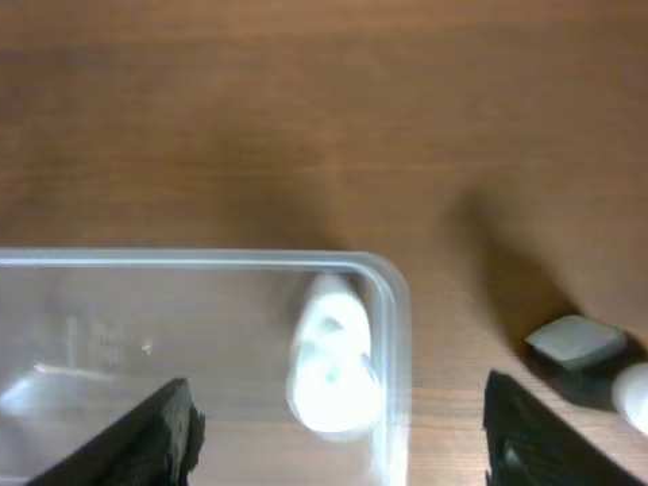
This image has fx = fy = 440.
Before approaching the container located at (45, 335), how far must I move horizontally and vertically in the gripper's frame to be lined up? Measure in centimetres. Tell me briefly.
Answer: You'd move 19.7 centimetres left and 11.7 centimetres down.
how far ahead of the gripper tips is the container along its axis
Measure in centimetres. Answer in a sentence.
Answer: The along-axis distance from the fingertips to the container works out to 17.9 centimetres.
